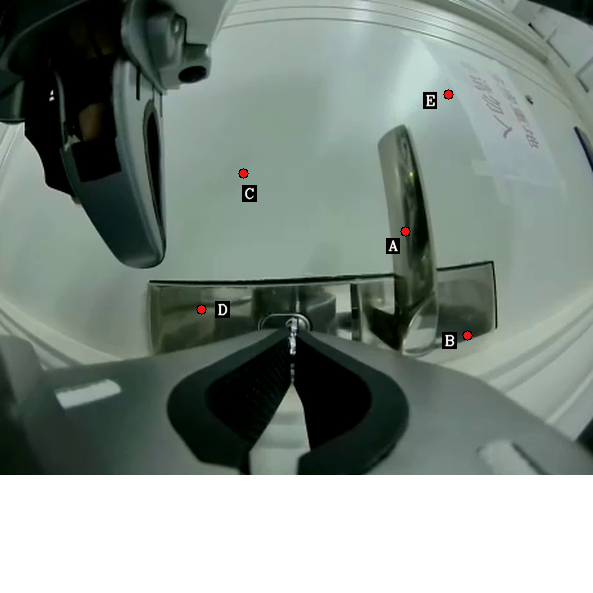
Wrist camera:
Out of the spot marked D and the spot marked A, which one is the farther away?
spot marked D
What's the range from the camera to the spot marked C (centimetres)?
18.0
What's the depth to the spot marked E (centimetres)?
19.4
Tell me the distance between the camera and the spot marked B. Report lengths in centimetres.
13.8
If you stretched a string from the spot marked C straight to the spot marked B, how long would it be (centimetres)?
26.7
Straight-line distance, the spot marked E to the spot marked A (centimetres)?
27.3
